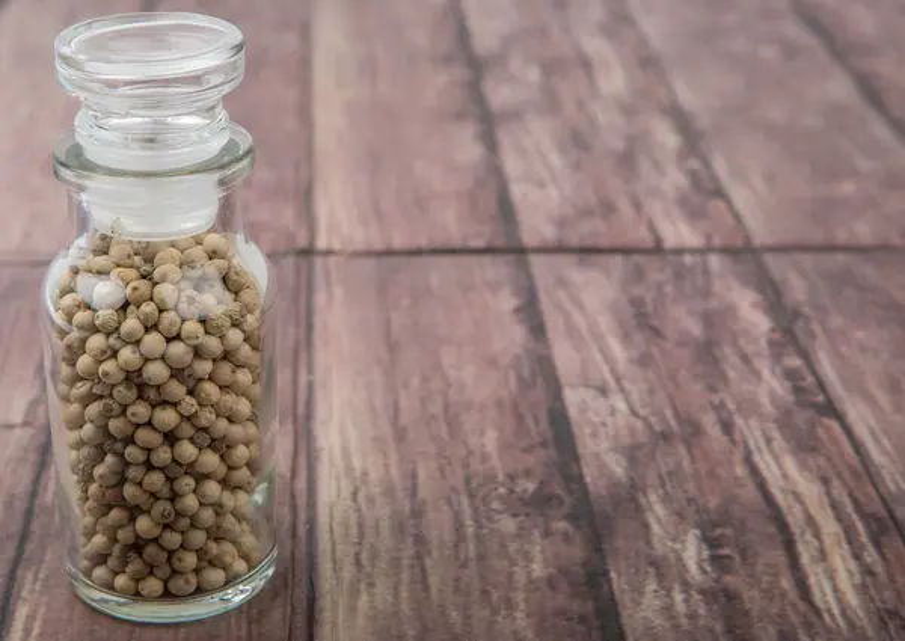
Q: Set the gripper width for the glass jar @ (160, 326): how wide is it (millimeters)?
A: That'd be about 40 mm.
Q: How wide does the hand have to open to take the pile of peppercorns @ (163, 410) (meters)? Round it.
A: About 0.03 m, judging by the image.
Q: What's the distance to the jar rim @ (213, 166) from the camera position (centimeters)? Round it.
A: Close to 38 cm.
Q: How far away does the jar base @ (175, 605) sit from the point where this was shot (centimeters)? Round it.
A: I'd say 40 cm.
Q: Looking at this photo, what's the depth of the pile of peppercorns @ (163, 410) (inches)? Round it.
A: Depth: 15 in.
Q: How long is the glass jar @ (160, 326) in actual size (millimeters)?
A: I'd put the glass jar @ (160, 326) at 106 mm.
